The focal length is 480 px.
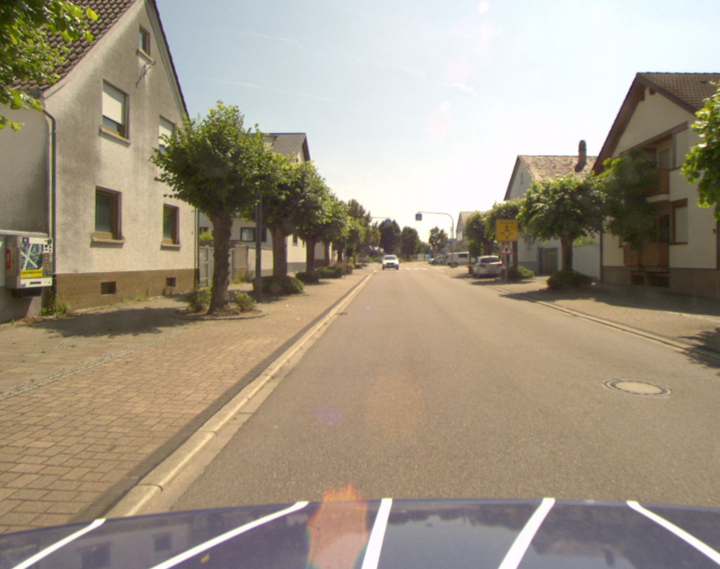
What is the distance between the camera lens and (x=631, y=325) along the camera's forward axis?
1179cm

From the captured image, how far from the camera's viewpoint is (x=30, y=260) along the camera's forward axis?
9941 millimetres

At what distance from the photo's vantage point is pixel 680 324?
37.8 ft

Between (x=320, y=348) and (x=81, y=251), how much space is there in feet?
22.7

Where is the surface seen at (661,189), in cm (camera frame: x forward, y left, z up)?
(1732, -1151, 363)

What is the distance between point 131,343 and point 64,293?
3783 mm

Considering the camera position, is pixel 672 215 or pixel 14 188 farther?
pixel 672 215

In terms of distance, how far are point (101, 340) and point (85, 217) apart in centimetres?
446

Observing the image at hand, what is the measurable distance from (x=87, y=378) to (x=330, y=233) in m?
20.4

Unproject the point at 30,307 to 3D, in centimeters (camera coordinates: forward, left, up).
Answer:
(1039, 676, -44)

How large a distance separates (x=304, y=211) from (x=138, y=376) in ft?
36.0

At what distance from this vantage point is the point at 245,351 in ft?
28.1

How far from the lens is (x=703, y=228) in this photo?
15.6 m

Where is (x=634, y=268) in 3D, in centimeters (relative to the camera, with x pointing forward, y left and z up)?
(1957, -1171, 71)

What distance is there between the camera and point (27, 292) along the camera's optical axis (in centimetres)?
988

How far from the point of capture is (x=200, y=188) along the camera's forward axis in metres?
11.6

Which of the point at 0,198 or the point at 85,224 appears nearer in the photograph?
the point at 0,198

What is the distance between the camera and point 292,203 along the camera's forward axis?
55.3 ft

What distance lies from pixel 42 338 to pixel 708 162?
12913mm

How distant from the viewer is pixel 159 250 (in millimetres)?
15722

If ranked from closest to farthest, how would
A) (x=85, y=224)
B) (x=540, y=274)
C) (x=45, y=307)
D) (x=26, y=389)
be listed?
1. (x=26, y=389)
2. (x=45, y=307)
3. (x=85, y=224)
4. (x=540, y=274)

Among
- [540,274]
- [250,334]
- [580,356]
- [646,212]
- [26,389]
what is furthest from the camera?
[540,274]

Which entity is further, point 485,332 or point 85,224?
point 85,224
